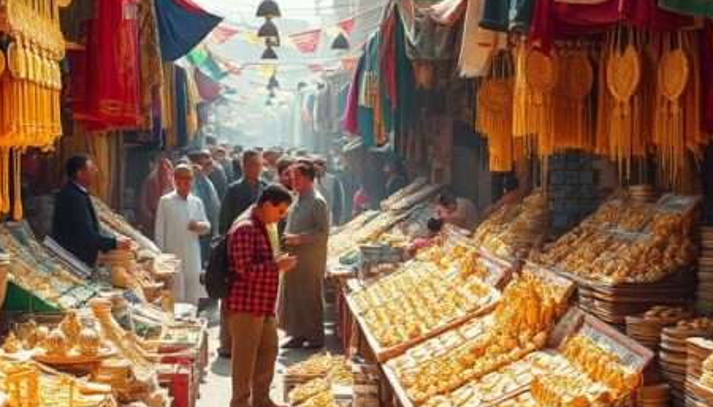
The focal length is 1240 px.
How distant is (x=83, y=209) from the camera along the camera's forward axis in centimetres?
891

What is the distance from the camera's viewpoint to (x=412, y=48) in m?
10.7

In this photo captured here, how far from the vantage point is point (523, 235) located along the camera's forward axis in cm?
804

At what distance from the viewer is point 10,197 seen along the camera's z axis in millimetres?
4842

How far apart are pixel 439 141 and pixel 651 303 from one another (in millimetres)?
8681

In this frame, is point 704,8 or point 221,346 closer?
point 704,8

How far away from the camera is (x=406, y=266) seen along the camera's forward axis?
9.82 metres

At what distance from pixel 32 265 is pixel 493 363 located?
9.24ft

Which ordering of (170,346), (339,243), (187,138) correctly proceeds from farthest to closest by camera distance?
(187,138) > (339,243) > (170,346)

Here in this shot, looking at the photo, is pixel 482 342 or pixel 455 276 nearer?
pixel 482 342

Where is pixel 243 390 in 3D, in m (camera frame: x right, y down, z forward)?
(-0.78, 1.27, 8.51)

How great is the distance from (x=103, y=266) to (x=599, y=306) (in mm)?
4324

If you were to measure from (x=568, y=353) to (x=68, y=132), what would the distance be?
16.5 feet

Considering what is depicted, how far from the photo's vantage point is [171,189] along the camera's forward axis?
13.6 metres

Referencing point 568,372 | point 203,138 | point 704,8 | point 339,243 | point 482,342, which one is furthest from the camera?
point 203,138

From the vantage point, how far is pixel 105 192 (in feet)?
40.8

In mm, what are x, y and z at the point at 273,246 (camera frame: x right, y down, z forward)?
(-568, 290, 8454)

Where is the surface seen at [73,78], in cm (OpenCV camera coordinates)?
(-152, -67, 658)

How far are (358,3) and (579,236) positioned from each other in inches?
1167

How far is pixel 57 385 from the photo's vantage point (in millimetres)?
4824

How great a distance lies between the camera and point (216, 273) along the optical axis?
8323 mm

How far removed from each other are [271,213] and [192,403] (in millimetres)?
1325

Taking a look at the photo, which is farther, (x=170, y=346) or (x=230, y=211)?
(x=230, y=211)
